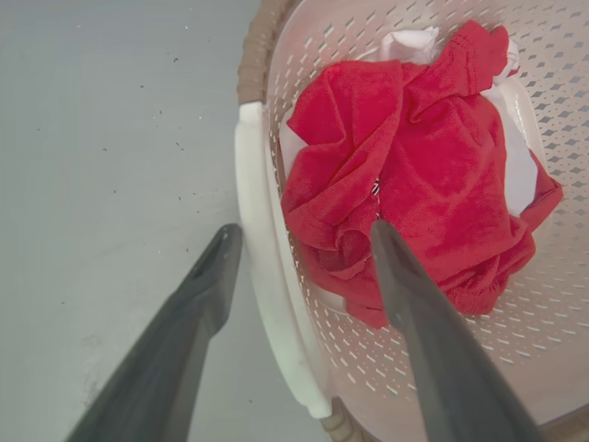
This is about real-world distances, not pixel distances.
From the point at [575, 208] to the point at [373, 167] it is 212 mm.
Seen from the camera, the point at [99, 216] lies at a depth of 281 mm.
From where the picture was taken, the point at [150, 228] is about 285 mm away.
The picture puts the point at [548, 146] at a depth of 298 mm.
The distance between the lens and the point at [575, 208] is 281 mm.
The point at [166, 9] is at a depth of 280 mm.
